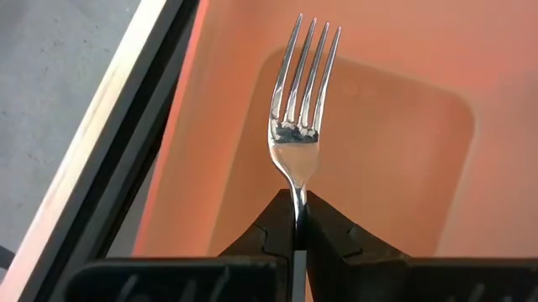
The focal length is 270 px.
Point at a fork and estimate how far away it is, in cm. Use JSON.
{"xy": [292, 137], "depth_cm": 9.6}
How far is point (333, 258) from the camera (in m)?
0.064
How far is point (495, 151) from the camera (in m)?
0.127
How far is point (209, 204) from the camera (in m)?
0.126
